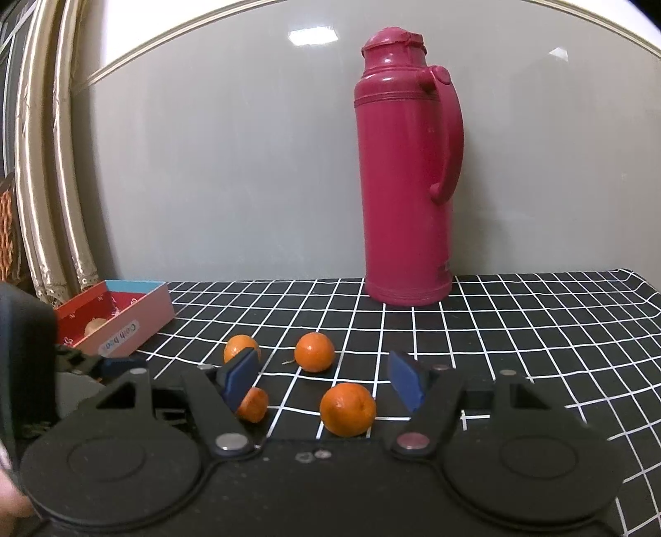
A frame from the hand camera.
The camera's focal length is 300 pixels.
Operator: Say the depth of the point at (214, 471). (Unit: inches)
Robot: Estimated at 1.8 in.
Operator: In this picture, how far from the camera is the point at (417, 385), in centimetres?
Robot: Its depth is about 9.7 cm.
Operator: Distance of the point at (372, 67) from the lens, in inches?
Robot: It's about 12.9 in away.
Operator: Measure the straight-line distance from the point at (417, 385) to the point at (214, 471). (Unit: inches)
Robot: It's about 2.9 in.
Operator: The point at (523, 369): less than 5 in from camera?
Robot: no
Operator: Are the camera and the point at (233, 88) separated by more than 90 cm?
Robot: no
